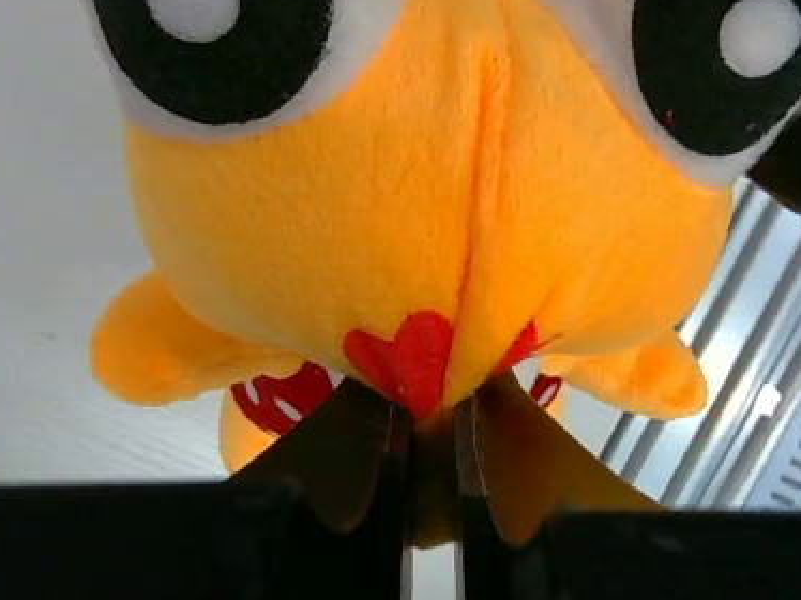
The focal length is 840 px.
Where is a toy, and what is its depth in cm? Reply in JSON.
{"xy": [440, 153], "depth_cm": 9.3}
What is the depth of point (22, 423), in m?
0.367
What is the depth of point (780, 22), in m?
0.096
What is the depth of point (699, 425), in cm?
45.5
